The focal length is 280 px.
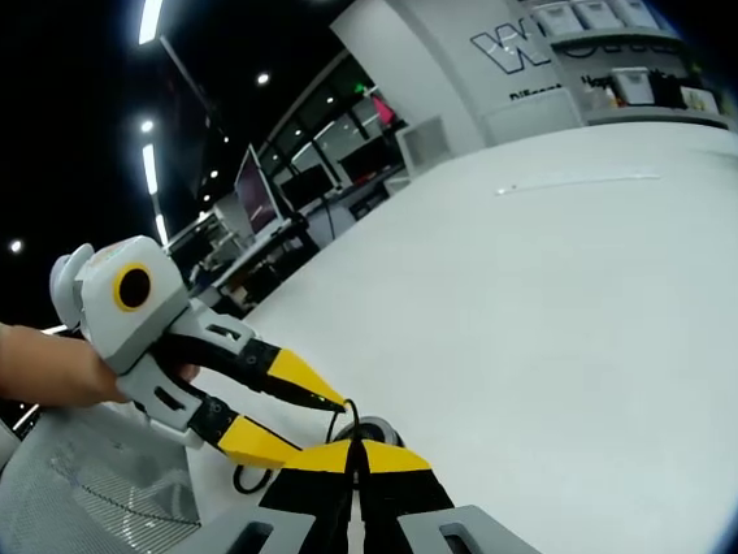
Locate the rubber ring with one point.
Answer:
(347, 416)

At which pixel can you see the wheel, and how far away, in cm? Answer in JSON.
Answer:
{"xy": [377, 433], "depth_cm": 13.4}

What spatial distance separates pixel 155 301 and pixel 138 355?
0.04m

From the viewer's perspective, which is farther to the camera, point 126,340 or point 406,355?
point 406,355

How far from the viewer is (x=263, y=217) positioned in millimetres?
781

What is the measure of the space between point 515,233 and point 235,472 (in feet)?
1.20

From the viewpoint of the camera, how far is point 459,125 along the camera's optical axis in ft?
6.29

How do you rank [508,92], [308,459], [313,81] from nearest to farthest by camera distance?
[308,459]
[508,92]
[313,81]

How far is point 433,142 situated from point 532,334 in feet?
6.14

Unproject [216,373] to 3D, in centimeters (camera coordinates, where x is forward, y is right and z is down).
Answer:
(38.3, -25.3, 15.6)

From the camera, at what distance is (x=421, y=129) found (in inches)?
64.29

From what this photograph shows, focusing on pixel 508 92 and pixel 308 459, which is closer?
pixel 308 459

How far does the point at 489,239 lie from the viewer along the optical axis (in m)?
0.30

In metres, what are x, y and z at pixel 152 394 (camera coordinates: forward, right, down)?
(0.109, -0.123, 0.064)

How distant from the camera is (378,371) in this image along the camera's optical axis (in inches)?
8.11

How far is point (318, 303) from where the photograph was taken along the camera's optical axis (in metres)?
0.40

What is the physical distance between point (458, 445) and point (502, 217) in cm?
29.7

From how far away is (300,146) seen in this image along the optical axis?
155.79 inches

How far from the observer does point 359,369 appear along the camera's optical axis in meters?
0.22
